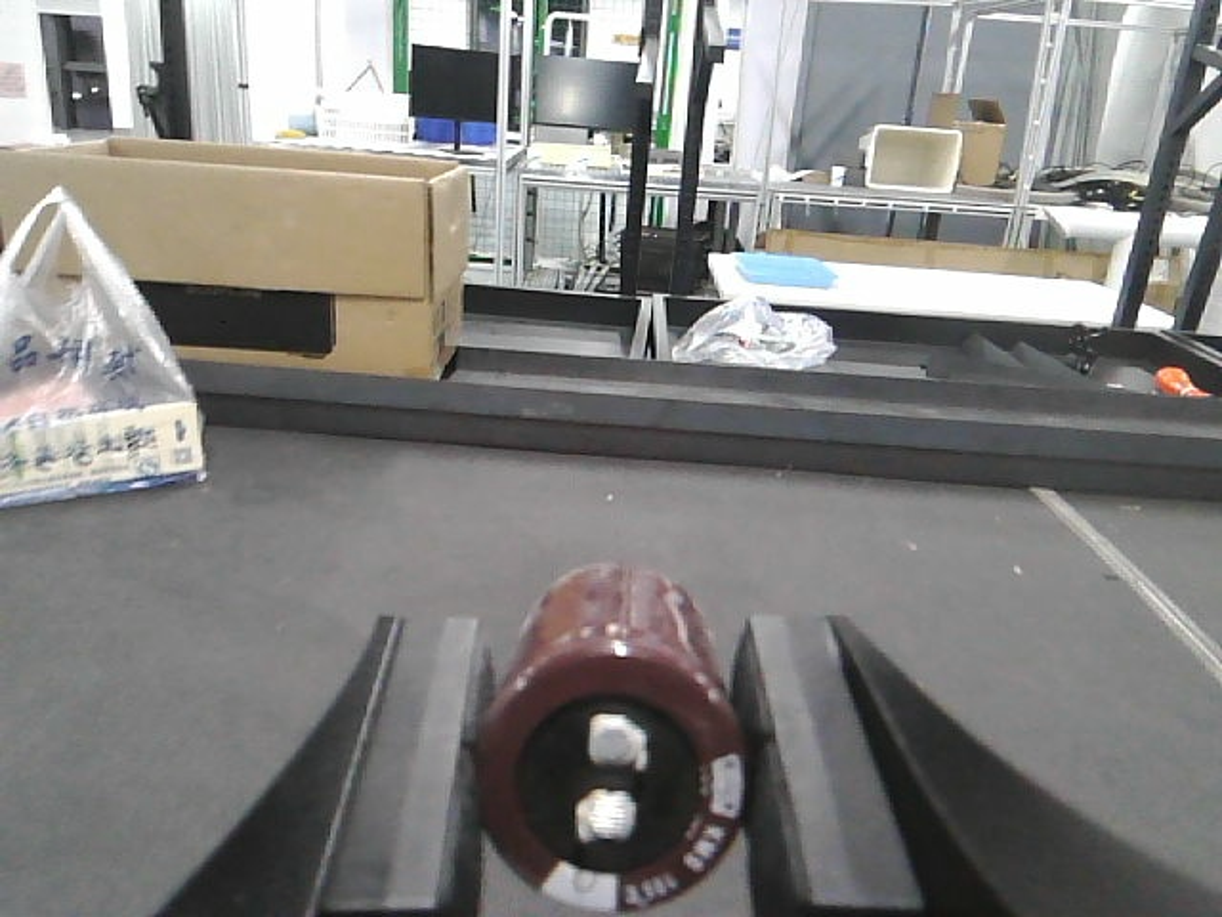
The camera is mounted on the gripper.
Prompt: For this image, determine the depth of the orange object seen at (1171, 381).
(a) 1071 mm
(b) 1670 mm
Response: (b) 1670 mm

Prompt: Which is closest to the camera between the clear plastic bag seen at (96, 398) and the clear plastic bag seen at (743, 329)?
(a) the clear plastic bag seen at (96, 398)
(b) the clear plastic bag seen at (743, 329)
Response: (a) the clear plastic bag seen at (96, 398)

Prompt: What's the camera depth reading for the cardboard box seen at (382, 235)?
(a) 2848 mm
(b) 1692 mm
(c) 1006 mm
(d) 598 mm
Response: (c) 1006 mm

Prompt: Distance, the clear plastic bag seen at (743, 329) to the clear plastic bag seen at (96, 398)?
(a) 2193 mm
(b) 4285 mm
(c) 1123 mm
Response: (c) 1123 mm

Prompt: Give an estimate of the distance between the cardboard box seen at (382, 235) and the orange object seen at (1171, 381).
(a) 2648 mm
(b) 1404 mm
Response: (b) 1404 mm

